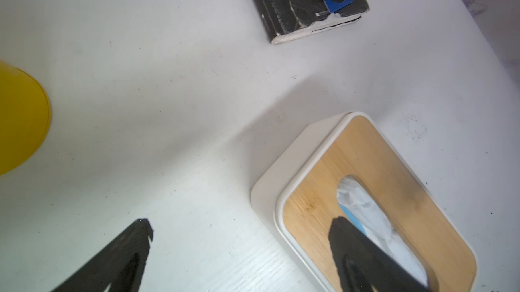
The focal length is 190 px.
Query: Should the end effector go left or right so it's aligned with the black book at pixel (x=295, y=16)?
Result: right
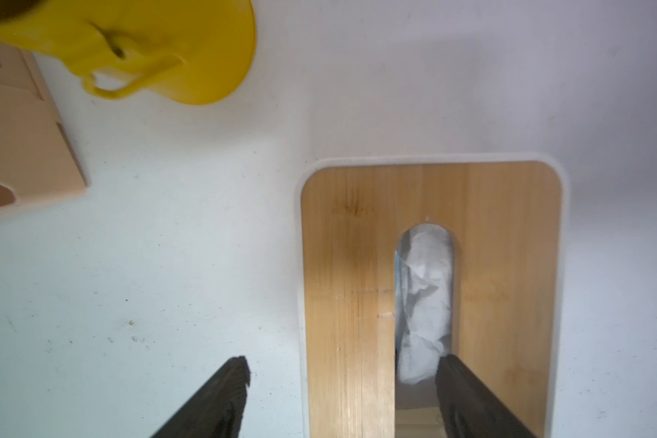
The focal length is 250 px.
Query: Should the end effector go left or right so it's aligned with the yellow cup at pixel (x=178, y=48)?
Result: left
